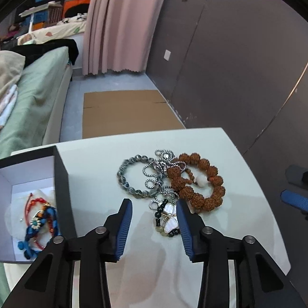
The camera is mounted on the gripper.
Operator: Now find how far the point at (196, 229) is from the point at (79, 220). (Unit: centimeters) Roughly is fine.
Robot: Straight-line distance, the point at (79, 220) to the point at (196, 229): 13cm.
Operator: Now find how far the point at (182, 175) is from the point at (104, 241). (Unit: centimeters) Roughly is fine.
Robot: Straight-line distance, the point at (104, 241) to the point at (182, 175): 16cm.
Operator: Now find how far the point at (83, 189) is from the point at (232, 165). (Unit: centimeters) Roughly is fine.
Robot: Straight-line distance, the point at (232, 165) to the point at (83, 189): 25cm.
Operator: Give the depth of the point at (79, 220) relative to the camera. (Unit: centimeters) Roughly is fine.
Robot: The depth of the point at (79, 220) is 14cm.
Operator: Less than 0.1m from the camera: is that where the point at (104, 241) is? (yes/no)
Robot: Yes
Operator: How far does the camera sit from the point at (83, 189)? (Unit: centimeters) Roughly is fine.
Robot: Seen from the camera, the point at (83, 189) lies at a depth of 17cm.
